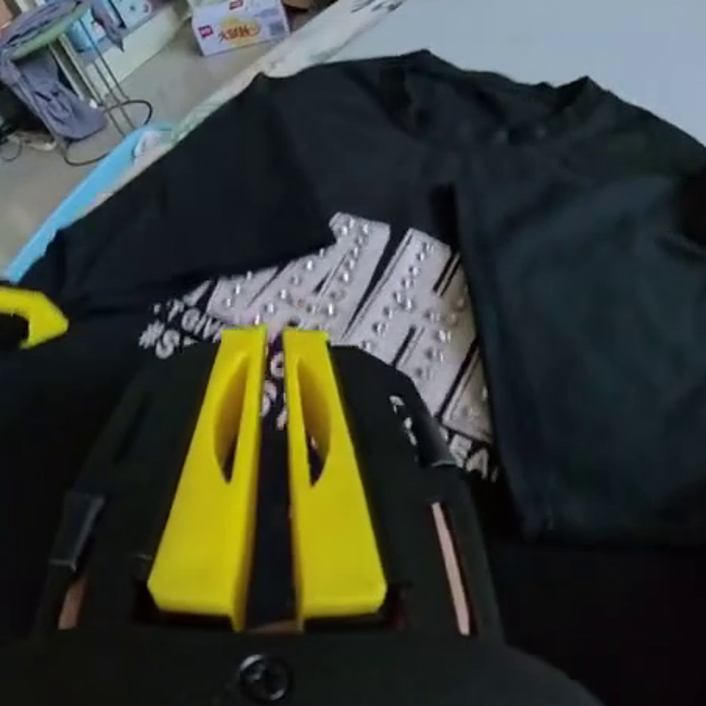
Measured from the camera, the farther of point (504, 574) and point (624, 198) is point (624, 198).
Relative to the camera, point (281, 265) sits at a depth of 33.6 centimeters.
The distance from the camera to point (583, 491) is 23.5 centimeters.
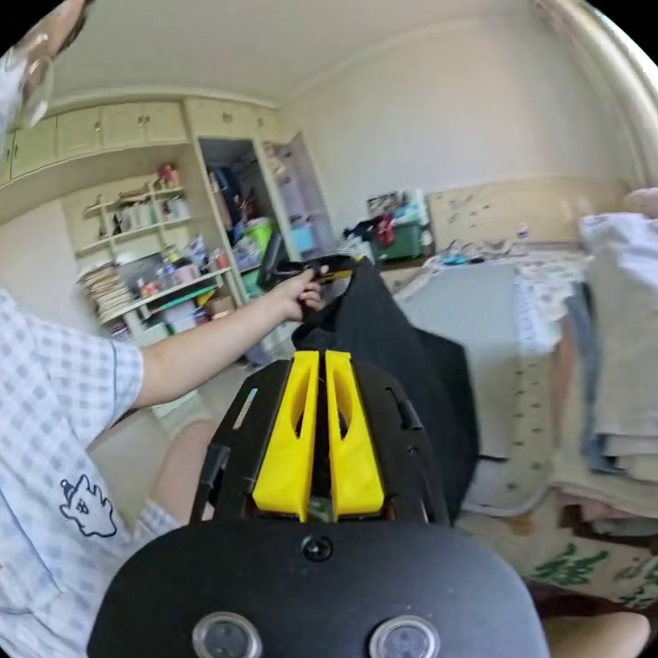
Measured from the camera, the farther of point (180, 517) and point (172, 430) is point (172, 430).
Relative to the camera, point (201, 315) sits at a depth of 276.1 centimeters.
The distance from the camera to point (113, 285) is 170.3 centimeters.
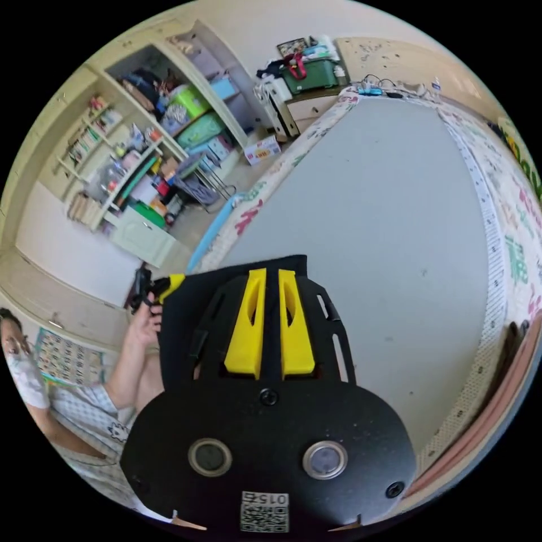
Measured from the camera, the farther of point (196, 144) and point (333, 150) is point (196, 144).
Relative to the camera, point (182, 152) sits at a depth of 151.0 centimeters.
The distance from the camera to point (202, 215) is 190.5 centimeters.
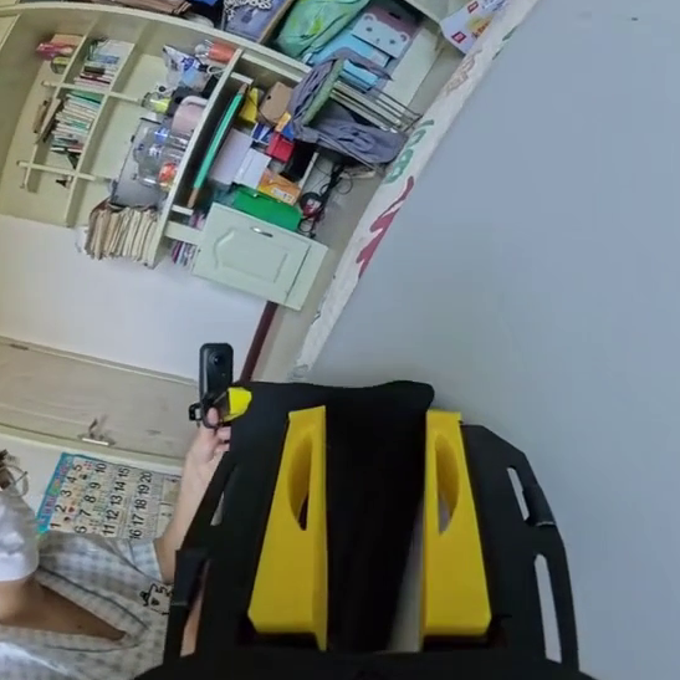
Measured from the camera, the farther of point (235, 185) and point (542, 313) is point (235, 185).
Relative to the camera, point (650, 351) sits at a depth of 11.9 centimeters.
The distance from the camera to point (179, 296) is 289.4 centimeters.
